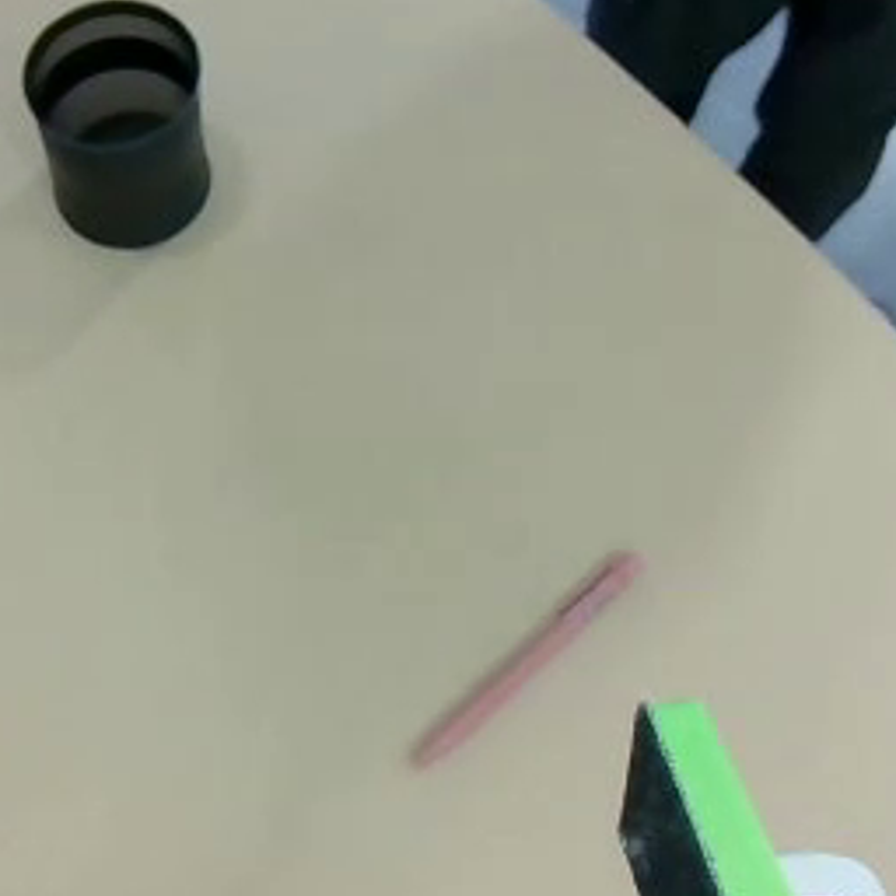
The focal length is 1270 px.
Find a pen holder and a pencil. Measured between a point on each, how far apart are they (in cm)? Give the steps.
Pen holder: pixel (110, 75), depth ≈ 61.0 cm
Pencil: pixel (624, 565), depth ≈ 57.5 cm
Difference in the image plane ≈ 33.9 cm
Depth difference = 61.0 - 57.5 = 3.5 cm
Distance = √(difference in the image plane² + depth difference²) = √(33.9² + 3.5²) = 34.1 cm
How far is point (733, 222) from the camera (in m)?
0.643
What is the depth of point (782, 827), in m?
0.531
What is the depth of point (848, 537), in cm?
58.1
